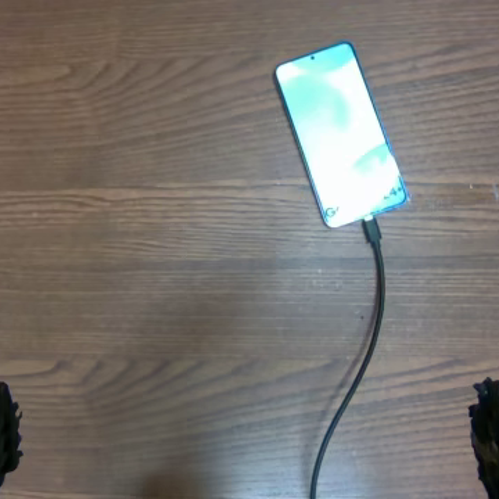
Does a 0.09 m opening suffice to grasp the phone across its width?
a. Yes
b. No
a. Yes
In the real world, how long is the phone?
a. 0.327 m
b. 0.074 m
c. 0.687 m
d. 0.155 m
d. 0.155 m
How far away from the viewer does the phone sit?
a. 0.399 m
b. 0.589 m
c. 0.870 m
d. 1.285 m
a. 0.399 m
